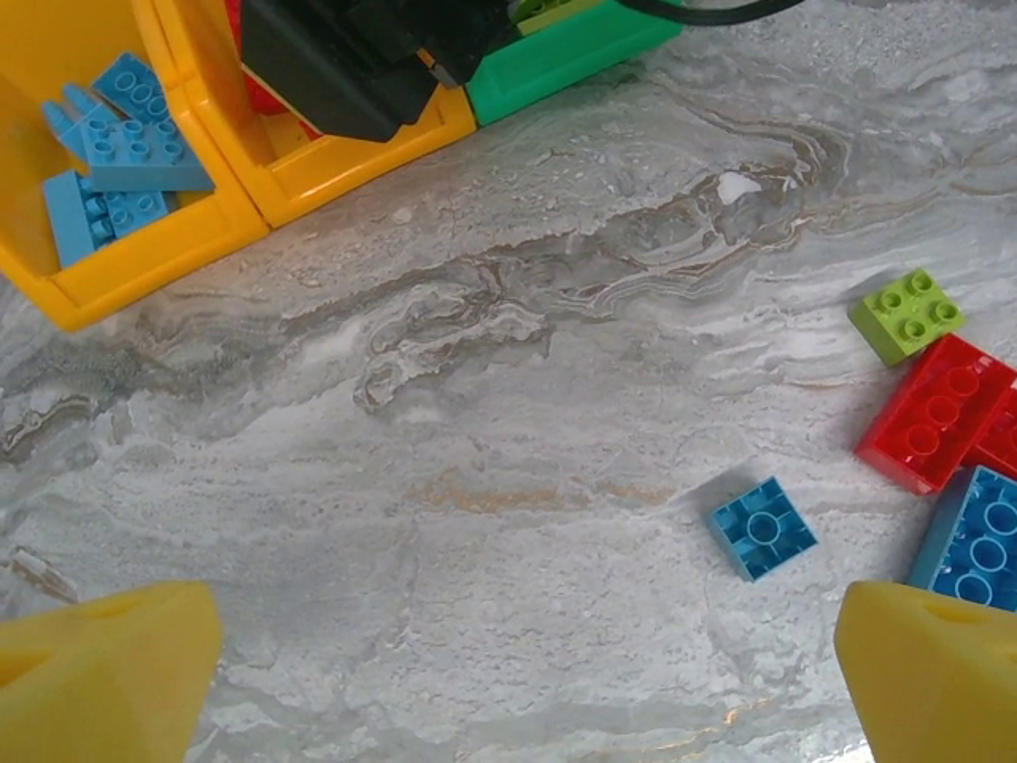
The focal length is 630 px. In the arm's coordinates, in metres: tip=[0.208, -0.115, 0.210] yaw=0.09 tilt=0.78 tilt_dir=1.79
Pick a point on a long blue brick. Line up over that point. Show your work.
Long blue brick: at (978, 533)
Going straight down, the gripper lands at: (581, 601)
Error right in the image ≈ 0.161 m
Error up in the image ≈ 0.026 m
Image right, in the arm's axes = (cos(yaw), sin(yaw)) = (cos(0.09), sin(0.09)) = (0.996, 0.090)
Image up, in the arm's axes = (-sin(yaw), cos(yaw)) = (-0.090, 0.996)
Move = error right · image right + error up · image up = 0.161 · (0.996, 0.090) + 0.026 · (-0.090, 0.996) = (0.158, 0.040) m
Goal = tip + move = (0.208, -0.115) + (0.158, 0.040) = (0.366, -0.075) m
Distance to move = √(0.158² + 0.040²) = 0.163 m
Lined up to begin with (within 0.02 m)? 0.163 ≥ 0.02, so no
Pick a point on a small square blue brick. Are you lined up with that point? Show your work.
Small square blue brick: at (763, 528)
Going straight down, the gripper lands at: (581, 601)
Error right in the image ≈ 0.077 m
Error up in the image ≈ 0.028 m
Image right, in the arm's axes = (cos(yaw), sin(yaw)) = (cos(0.09), sin(0.09)) = (0.996, 0.090)
Image up, in the arm's axes = (-sin(yaw), cos(yaw)) = (-0.090, 0.996)
Move = error right · image right + error up · image up = 0.077 · (0.996, 0.090) + 0.028 · (-0.090, 0.996) = (0.074, 0.035) m
Goal = tip + move = (0.208, -0.115) + (0.074, 0.035) = (0.282, -0.080) m
Distance to move = √(0.074² + 0.035²) = 0.082 m
Lined up (within 0.02 m)? 0.082 ≥ 0.02, so no
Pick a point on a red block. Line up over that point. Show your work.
Red block: at (938, 410)
Going straight down, the gripper lands at: (581, 601)
Error right in the image ≈ 0.155 m
Error up in the image ≈ 0.076 m
Image right, in the arm's axes = (cos(yaw), sin(yaw)) = (cos(0.09), sin(0.09)) = (0.996, 0.090)
Image up, in the arm's axes = (-sin(yaw), cos(yaw)) = (-0.090, 0.996)
Move = error right · image right + error up · image up = 0.155 · (0.996, 0.090) + 0.076 · (-0.090, 0.996) = (0.148, 0.090) m
Goal = tip + move = (0.208, -0.115) + (0.148, 0.090) = (0.356, -0.025) m
Distance to move = √(0.148² + 0.090²) = 0.173 m
Lined up to begin with (within 0.02 m)? 0.173 ≥ 0.02, so no
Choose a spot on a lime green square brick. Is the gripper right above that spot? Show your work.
Lime green square brick: at (906, 312)
Going straight down, the gripper lands at: (581, 601)
Error right in the image ≈ 0.151 m
Error up in the image ≈ 0.122 m
Image right, in the arm's axes = (cos(yaw), sin(yaw)) = (cos(0.09), sin(0.09)) = (0.996, 0.090)
Image up, in the arm's axes = (-sin(yaw), cos(yaw)) = (-0.090, 0.996)
Move = error right · image right + error up · image up = 0.151 · (0.996, 0.090) + 0.122 · (-0.090, 0.996) = (0.139, 0.135) m
Goal = tip + move = (0.208, -0.115) + (0.139, 0.135) = (0.347, 0.020) m
Distance to move = √(0.139² + 0.135²) = 0.194 m
Lined up (within 0.02 m)? 0.194 ≥ 0.02, so no
